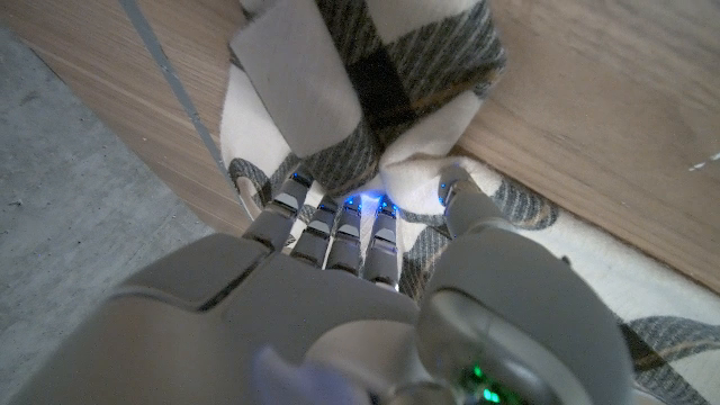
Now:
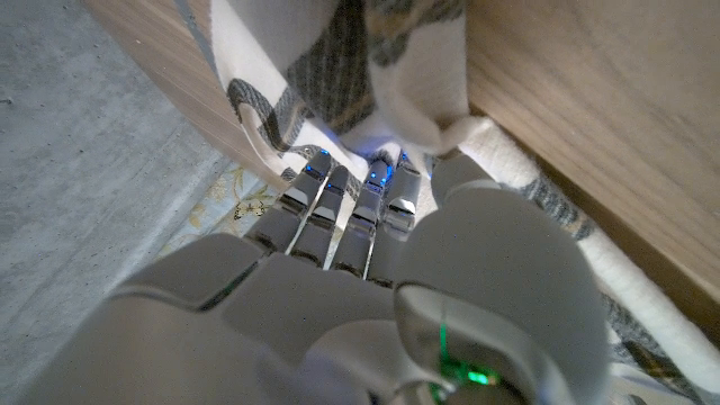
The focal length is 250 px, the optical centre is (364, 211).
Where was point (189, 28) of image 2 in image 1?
[193, 123]
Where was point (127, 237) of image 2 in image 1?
hidden
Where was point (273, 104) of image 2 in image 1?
[269, 175]
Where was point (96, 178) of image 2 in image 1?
[90, 267]
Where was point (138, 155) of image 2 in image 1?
[134, 240]
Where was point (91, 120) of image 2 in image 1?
[92, 212]
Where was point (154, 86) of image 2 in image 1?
[153, 174]
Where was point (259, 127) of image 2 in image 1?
[254, 195]
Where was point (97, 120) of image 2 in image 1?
[97, 212]
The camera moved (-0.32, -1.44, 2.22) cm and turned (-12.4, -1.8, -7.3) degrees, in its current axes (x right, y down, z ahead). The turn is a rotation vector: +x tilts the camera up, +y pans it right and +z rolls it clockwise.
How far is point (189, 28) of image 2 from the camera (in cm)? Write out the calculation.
Match in image 1: (193, 123)
Lens distortion: small, but non-square pixels can throw off triangulation
Depth by eye ≈ 21.3 cm
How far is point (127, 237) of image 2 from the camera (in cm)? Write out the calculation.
Match in image 1: hidden, so can't triangulate
Depth by eye ≈ 58.6 cm
